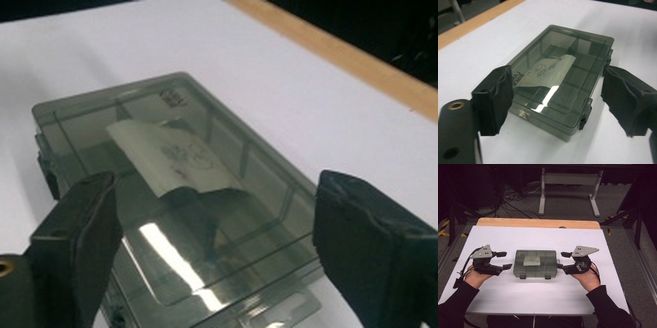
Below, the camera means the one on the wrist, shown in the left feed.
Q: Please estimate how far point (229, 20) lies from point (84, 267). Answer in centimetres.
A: 51 centimetres or so.
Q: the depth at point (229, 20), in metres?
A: About 0.53 metres from the camera.
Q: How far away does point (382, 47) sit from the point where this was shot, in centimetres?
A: Estimated at 159 centimetres.
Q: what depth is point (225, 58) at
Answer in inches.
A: Depth: 17 inches.
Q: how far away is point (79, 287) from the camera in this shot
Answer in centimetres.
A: Maybe 7 centimetres.
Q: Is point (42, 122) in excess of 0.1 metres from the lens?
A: Yes
